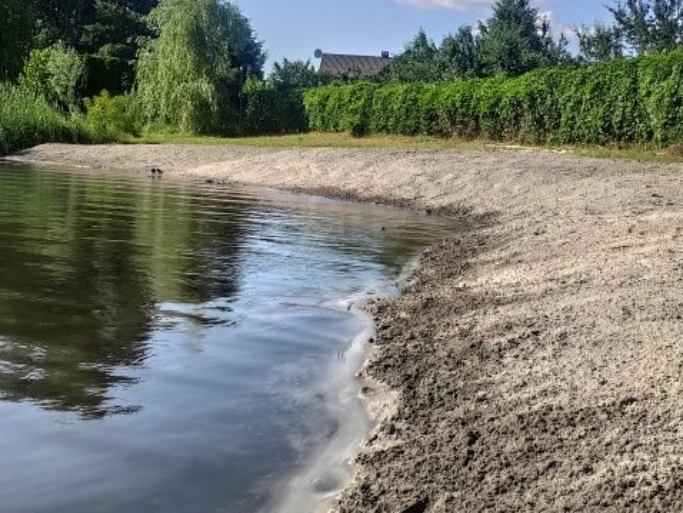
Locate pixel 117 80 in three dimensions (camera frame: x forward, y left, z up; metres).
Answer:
(50.89, 11.50, 9.10)

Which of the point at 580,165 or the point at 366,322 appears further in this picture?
the point at 580,165

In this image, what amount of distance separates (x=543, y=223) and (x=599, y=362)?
7502mm

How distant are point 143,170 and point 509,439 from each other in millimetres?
28464

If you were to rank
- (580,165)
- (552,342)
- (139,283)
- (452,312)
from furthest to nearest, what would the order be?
1. (580,165)
2. (139,283)
3. (452,312)
4. (552,342)

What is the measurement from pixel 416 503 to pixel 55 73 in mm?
48442

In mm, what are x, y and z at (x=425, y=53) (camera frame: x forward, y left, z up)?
(58493, -5125, 12332)

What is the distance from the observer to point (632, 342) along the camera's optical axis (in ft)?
18.1

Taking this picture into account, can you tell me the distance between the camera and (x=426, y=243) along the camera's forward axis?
13.8 metres

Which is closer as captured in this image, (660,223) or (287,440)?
(287,440)

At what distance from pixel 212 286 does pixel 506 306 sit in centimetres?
343

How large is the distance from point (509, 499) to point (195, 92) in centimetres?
4256

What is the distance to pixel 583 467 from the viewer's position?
399cm

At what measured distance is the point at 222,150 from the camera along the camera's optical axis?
34.5 meters

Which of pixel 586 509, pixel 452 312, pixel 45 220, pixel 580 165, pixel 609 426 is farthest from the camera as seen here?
pixel 580 165

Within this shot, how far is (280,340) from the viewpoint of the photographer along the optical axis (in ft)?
24.1

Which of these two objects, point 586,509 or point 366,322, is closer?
point 586,509

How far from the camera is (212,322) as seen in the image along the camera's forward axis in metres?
7.96

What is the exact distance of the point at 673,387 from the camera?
4.57 m

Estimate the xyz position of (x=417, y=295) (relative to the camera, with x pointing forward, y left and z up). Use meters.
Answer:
(8.89, -0.71, -0.36)

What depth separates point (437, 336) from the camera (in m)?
7.03

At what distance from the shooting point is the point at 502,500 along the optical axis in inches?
152

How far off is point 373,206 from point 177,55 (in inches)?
1038
